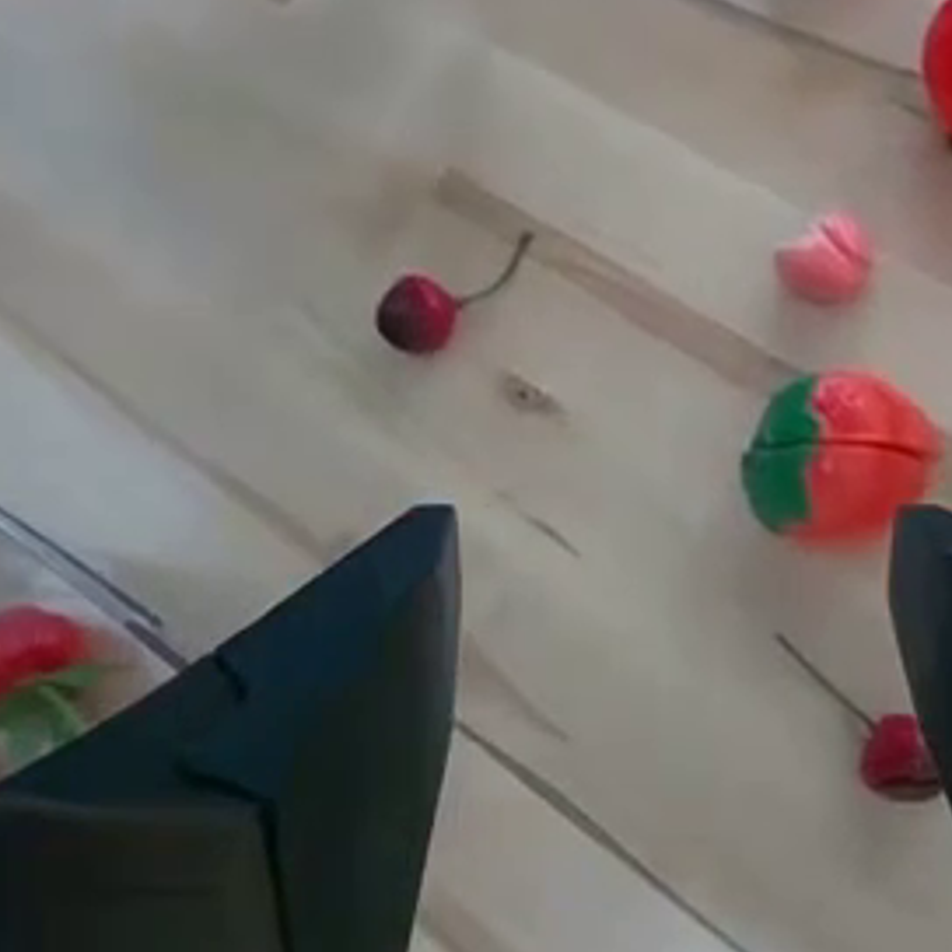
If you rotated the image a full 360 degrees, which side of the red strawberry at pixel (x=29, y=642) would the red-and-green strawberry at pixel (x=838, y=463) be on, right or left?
right
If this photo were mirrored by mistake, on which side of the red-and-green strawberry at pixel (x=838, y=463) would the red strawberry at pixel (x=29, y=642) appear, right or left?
right
